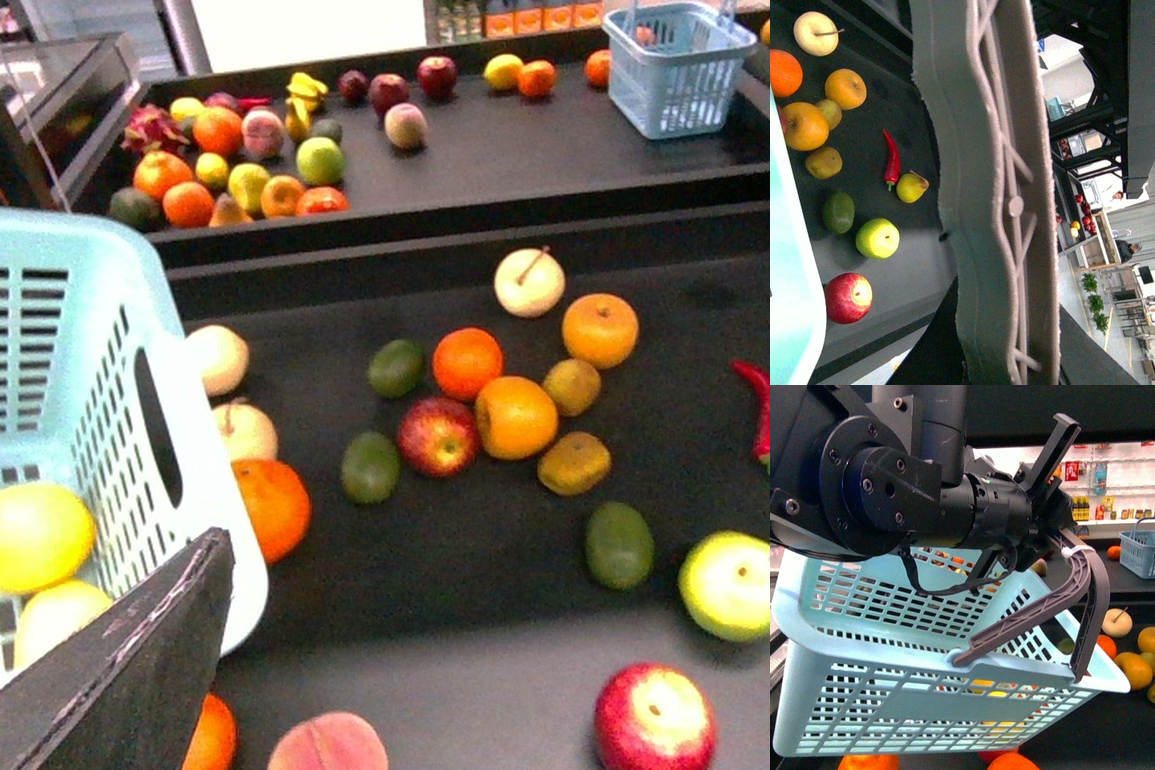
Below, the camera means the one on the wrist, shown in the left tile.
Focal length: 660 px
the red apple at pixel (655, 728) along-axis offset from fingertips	0.183 meters.
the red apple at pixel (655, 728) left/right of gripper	Right.
